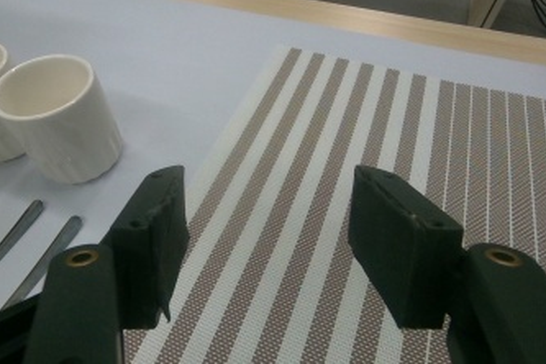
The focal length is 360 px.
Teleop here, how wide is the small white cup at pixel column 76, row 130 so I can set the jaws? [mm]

55 mm

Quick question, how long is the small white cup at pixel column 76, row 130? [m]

0.087 m

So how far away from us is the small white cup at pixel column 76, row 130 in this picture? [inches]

8.6 in

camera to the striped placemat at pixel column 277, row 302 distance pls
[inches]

7.8 in

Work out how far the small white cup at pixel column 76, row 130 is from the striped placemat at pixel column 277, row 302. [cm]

15.7 cm

